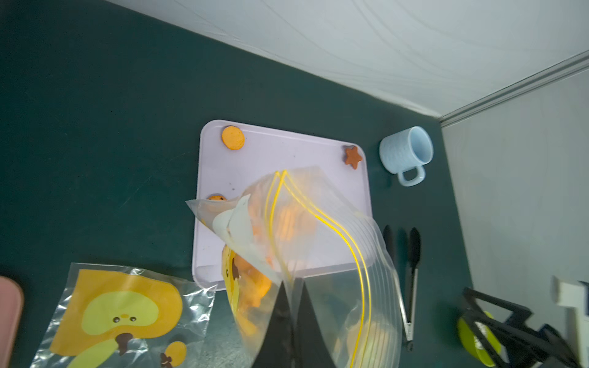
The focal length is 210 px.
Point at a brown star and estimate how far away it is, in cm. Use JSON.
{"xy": [352, 159], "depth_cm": 48.9}
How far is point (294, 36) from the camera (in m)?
0.42
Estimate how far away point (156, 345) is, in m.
0.28
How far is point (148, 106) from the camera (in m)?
0.34
